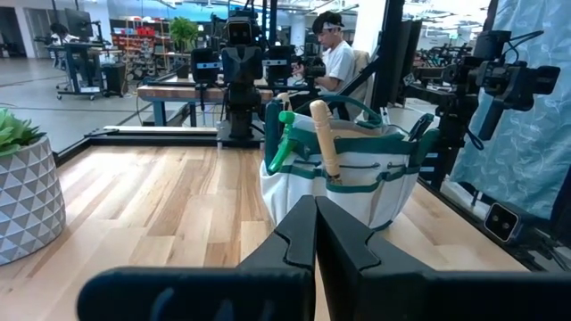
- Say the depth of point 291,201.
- about 38.8 centimeters
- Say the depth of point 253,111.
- about 75.5 centimeters
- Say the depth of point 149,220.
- about 43.2 centimeters
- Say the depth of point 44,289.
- about 30.2 centimeters
